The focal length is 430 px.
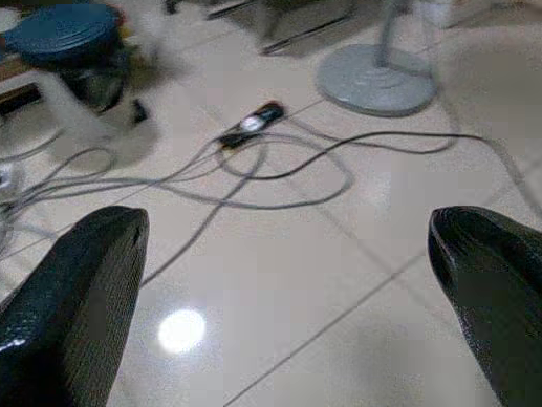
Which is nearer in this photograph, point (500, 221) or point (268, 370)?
point (500, 221)

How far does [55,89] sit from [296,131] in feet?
2.102

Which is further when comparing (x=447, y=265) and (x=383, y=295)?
(x=383, y=295)

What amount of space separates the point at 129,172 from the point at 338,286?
2.009 ft

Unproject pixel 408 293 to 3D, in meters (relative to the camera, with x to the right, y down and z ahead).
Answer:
(0.277, 0.180, 0.875)

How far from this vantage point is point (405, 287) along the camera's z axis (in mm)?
881

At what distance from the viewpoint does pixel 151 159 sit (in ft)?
3.719

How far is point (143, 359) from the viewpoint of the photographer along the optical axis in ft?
2.645

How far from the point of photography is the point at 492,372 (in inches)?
3.35

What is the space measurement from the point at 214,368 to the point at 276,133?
0.644 m

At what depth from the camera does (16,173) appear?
1121 mm

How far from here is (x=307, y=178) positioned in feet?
3.503

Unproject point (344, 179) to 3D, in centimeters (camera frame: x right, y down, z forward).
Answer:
(18.2, -6.0, 106.2)

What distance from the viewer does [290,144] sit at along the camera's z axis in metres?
1.152

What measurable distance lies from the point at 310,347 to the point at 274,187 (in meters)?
0.398

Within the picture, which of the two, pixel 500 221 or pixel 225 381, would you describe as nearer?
pixel 500 221

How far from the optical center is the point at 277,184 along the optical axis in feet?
3.479

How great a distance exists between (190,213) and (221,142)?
0.813 feet

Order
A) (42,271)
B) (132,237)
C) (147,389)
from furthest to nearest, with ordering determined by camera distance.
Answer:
(147,389) > (132,237) > (42,271)

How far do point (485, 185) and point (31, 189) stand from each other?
1.142m

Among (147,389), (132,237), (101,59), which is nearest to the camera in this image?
(132,237)

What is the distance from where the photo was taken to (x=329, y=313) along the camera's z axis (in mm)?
853

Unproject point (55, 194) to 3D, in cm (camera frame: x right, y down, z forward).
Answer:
(-55.3, -2.3, 106.5)
